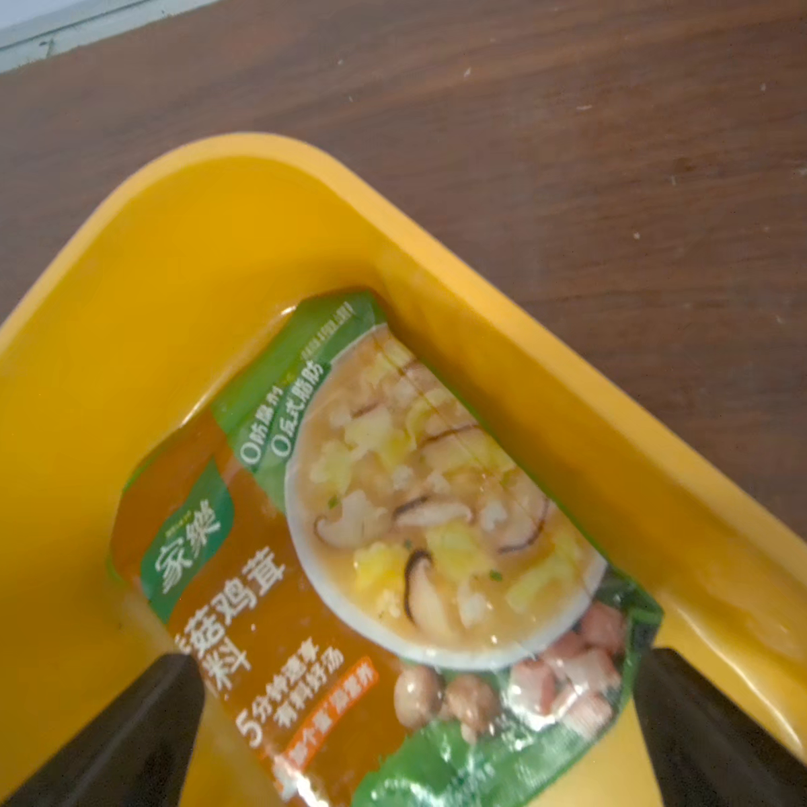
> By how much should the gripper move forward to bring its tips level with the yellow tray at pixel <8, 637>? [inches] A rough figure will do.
1 in.
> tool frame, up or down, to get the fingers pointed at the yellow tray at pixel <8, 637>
Down.
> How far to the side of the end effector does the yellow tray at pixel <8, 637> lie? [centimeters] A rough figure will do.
12 cm left.
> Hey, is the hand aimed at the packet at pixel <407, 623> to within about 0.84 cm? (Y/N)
N.
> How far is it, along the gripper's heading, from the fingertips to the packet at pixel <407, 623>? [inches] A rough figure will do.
1 in.
